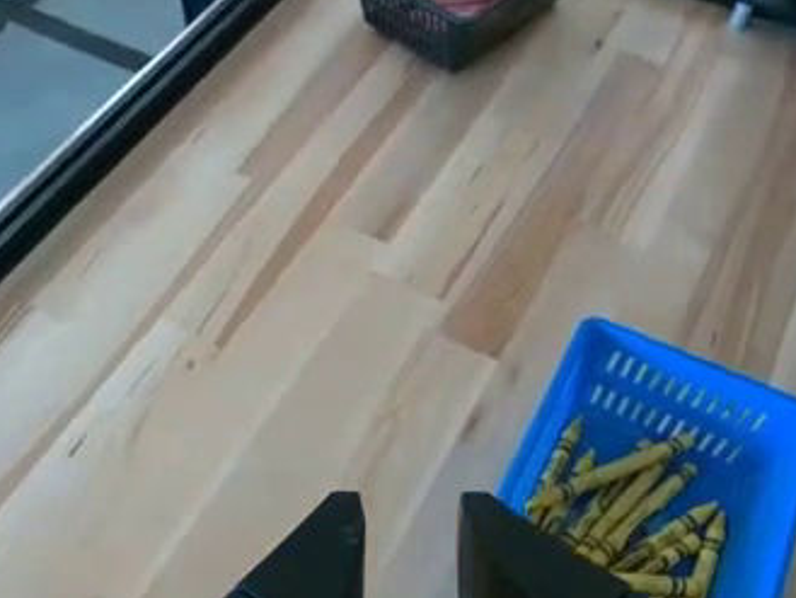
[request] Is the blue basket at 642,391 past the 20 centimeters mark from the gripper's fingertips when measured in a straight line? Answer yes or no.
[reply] yes
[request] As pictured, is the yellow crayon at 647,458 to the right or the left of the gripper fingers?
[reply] right
